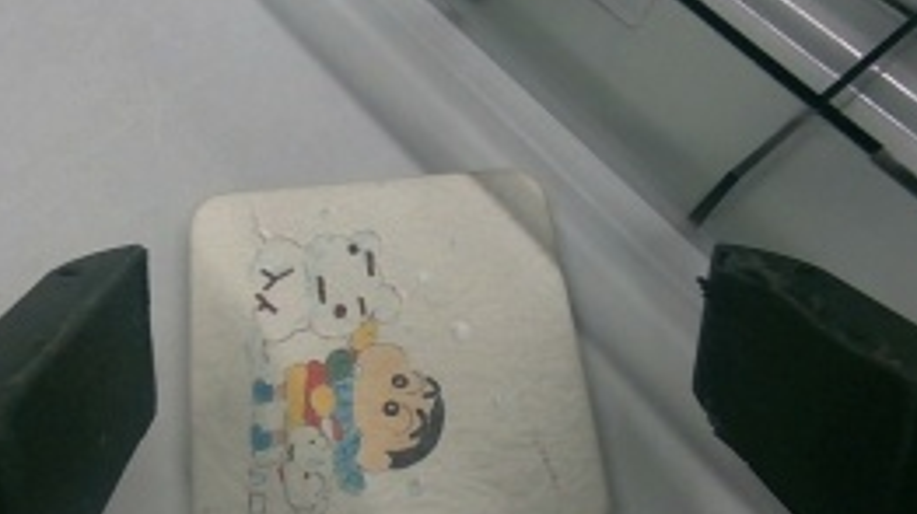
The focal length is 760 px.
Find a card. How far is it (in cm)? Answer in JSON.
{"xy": [393, 431], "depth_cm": 11.0}
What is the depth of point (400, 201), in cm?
12.5
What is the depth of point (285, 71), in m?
0.142
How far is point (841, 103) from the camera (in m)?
0.136
